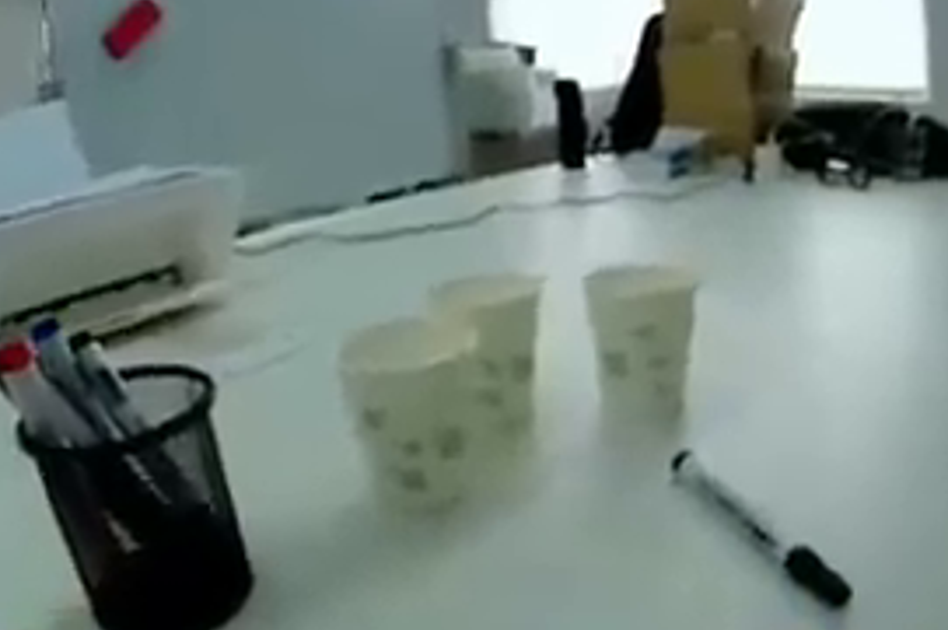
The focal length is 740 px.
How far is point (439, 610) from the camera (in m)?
0.297
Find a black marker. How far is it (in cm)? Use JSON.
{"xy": [802, 561], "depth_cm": 27.1}
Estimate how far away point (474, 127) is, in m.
2.523
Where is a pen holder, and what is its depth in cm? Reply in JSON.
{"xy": [141, 502], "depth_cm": 26.4}
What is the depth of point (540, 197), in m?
1.292
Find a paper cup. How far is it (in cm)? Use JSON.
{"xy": [404, 369], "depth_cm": 33.7}
